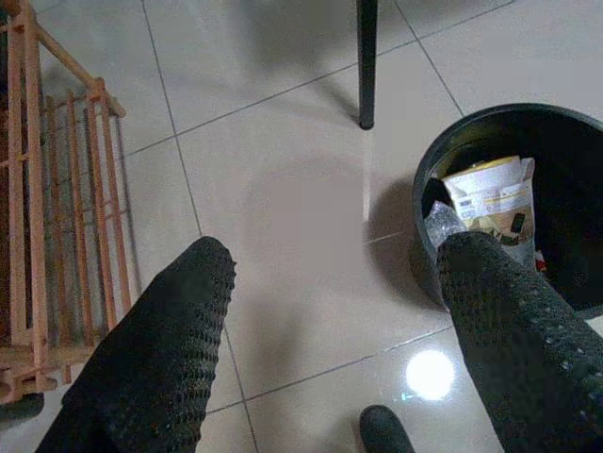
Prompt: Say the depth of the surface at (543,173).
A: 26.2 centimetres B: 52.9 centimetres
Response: B

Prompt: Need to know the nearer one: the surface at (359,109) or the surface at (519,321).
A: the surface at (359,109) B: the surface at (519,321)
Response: B

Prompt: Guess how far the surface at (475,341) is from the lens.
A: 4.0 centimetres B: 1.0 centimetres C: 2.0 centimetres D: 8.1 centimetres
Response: D

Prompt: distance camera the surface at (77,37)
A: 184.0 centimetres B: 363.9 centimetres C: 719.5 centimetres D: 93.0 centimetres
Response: D

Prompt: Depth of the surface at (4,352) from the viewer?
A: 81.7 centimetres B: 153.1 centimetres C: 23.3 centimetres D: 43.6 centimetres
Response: D

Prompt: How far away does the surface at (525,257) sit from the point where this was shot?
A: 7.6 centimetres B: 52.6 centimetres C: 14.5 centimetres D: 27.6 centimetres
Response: B

